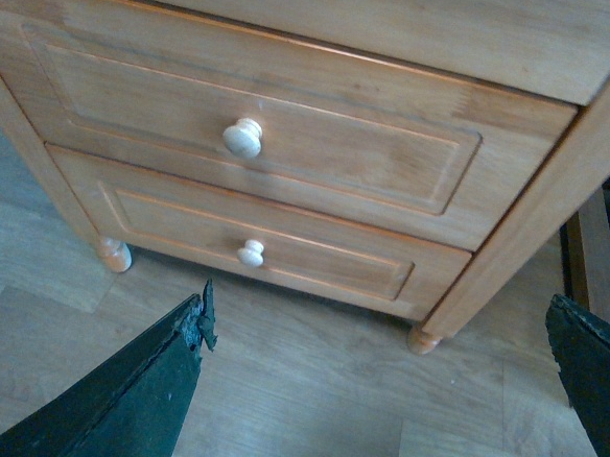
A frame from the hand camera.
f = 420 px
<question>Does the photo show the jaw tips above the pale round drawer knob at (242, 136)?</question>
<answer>No</answer>
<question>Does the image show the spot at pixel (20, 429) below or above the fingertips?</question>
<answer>Below</answer>
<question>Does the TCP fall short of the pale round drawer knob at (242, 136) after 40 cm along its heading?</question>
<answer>No</answer>
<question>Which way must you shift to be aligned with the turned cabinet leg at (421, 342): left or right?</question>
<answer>Right</answer>
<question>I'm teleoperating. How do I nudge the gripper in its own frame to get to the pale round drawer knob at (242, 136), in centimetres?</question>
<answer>6.7 cm to the left, then 2.1 cm down, then 17.5 cm forward</answer>
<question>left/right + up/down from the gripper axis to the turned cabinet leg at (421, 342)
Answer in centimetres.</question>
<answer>9.6 cm to the right, then 32.0 cm down</answer>
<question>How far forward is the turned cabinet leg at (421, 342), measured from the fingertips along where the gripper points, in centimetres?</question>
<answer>28.0 cm</answer>
